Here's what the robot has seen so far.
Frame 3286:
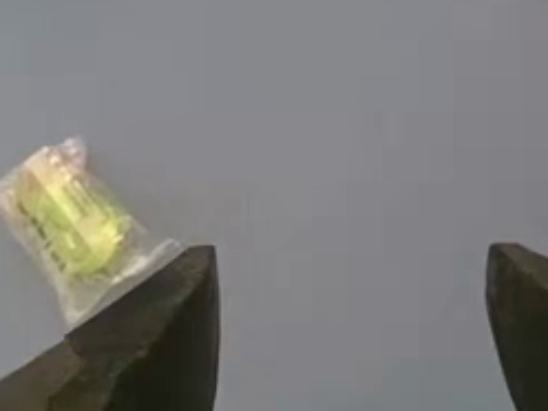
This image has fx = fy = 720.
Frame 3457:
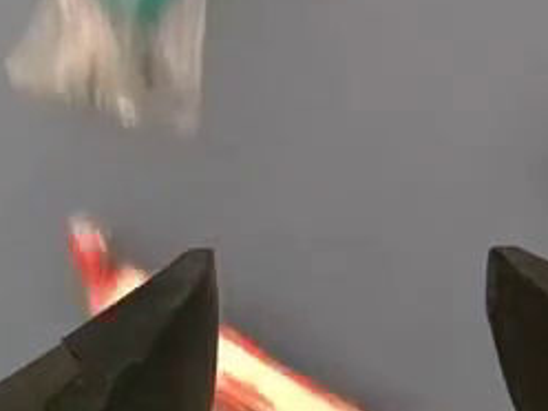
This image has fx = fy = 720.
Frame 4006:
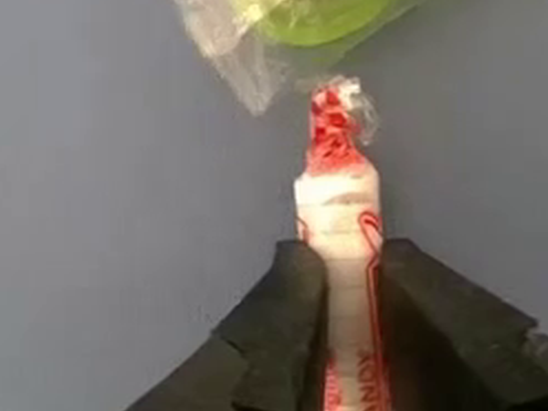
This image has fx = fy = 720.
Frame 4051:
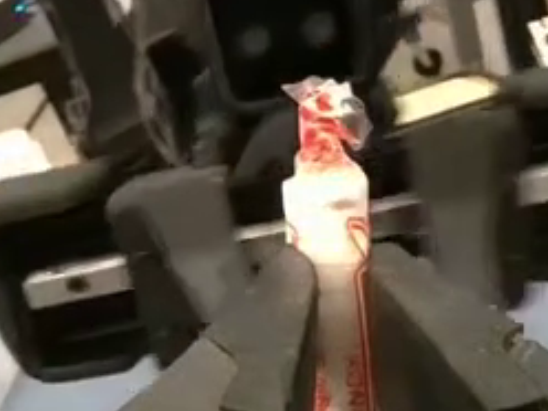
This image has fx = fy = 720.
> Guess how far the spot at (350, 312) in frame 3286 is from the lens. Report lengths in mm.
205
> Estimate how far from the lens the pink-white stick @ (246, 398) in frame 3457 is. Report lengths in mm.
140
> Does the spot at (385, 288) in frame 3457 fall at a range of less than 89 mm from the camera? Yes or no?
no
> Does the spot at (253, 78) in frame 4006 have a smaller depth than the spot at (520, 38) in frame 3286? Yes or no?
yes
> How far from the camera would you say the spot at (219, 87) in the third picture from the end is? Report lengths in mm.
143
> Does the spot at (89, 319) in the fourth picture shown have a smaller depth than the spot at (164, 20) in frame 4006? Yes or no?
no
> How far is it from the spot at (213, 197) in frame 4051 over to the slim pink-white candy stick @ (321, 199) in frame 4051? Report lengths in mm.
75
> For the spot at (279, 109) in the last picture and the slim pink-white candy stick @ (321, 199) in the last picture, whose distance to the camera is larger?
spot at (279, 109) in the last picture
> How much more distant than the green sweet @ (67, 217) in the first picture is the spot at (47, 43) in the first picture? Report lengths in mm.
60
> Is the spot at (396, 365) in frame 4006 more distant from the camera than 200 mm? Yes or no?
no
